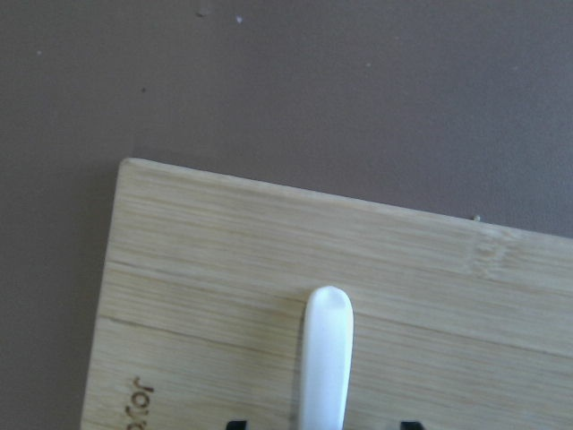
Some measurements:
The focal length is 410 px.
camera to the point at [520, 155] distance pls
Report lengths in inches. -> 6.4 in from the camera.
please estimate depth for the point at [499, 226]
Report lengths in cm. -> The camera is 15.2 cm from the point at [499, 226].
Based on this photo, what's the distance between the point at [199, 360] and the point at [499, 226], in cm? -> 12.4 cm
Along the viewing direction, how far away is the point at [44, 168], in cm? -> About 18.0 cm from the camera.
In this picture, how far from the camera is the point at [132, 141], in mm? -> About 176 mm from the camera.
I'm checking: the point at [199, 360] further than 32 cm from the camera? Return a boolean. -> False
